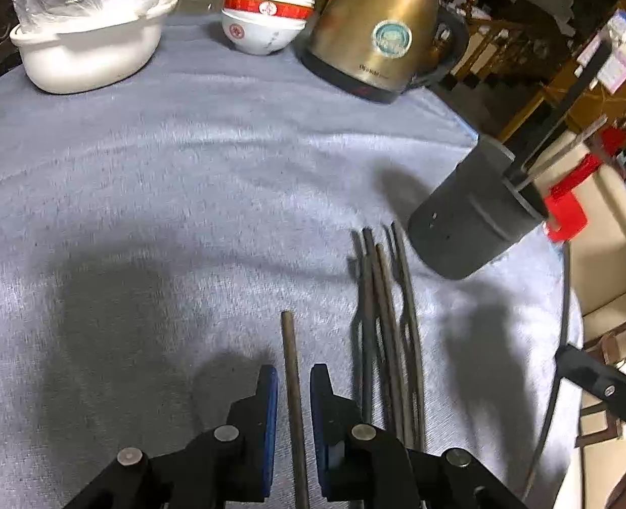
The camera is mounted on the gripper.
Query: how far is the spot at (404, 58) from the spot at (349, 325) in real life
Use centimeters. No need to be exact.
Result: 35
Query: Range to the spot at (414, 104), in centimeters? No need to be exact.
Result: 46
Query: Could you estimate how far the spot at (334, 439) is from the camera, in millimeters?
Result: 74
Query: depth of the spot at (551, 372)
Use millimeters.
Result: 258
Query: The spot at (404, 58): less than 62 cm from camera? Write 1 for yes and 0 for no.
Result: 1
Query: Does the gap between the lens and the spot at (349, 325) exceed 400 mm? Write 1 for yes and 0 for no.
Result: 0
